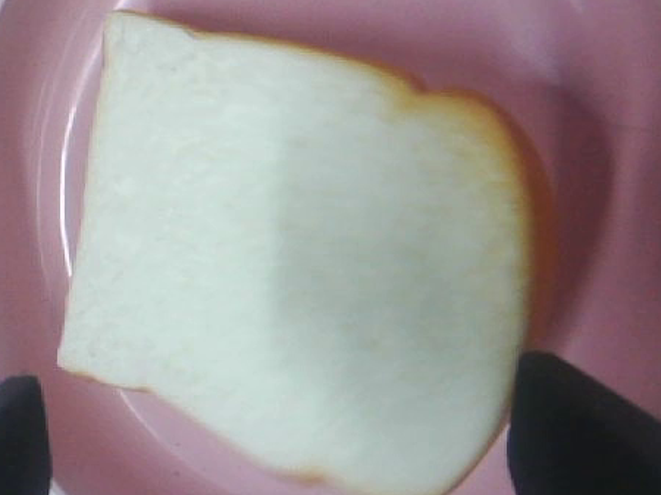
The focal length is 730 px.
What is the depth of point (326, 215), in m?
0.18
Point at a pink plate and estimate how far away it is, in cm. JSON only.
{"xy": [547, 8], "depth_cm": 16.3}
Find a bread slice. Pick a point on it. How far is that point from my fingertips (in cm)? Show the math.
Where the fingertips would meet: pixel (266, 418), depth ≈ 12.0 cm
Bread slice: pixel (304, 257), depth ≈ 18.0 cm
Ahead = object depth − fingertip depth = 18.0 − 12.0 = 6.0 cm
Right of the fingertips ≈ 1.0 cm
Down from the fingertips ≈ -2.4 cm
Straight-line distance = √(ahead² + right² + down²) = √(6.0² + 1.0² + (-2.4)²) = 6.5 cm
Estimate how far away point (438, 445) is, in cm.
17.3
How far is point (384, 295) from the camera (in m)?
0.17
